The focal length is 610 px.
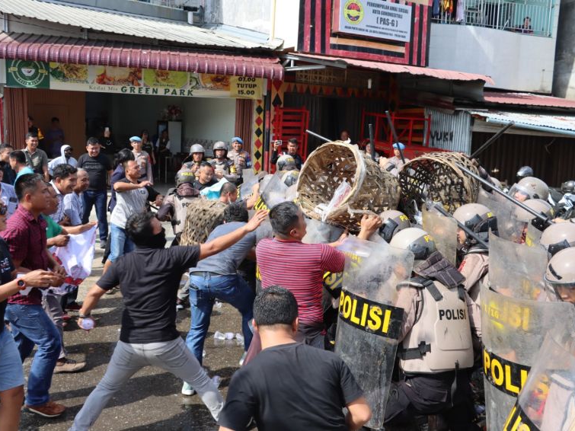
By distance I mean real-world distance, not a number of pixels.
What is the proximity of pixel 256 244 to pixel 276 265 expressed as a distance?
0.94m

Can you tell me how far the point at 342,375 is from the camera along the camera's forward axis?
2596mm

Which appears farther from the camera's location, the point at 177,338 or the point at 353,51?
the point at 353,51

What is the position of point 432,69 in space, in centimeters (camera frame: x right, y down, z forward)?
(324, -327, 1361)

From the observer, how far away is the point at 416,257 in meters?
4.24

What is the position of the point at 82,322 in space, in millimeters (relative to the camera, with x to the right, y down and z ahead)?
(-1404, 734, 4176)

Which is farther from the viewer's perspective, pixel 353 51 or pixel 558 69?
pixel 558 69

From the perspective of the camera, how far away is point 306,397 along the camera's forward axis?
2.51m

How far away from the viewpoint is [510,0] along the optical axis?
1637cm

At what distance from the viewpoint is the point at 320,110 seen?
14691 millimetres

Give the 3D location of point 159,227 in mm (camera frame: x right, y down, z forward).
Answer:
(-844, 78, 4017)

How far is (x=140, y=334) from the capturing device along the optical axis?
3.88 meters

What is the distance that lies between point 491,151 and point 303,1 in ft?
19.7

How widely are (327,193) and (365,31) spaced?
337 inches

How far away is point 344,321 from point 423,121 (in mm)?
11256

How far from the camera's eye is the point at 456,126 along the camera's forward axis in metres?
13.5

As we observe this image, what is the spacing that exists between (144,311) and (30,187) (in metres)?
1.34

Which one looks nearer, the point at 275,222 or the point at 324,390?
the point at 324,390

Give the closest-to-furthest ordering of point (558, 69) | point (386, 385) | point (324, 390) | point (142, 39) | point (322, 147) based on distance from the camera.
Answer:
point (324, 390), point (386, 385), point (322, 147), point (142, 39), point (558, 69)

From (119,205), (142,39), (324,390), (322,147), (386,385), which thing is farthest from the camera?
(142,39)

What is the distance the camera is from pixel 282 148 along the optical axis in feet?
45.1

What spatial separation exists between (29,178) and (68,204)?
2193 mm

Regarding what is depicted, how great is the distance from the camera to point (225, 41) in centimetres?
1298
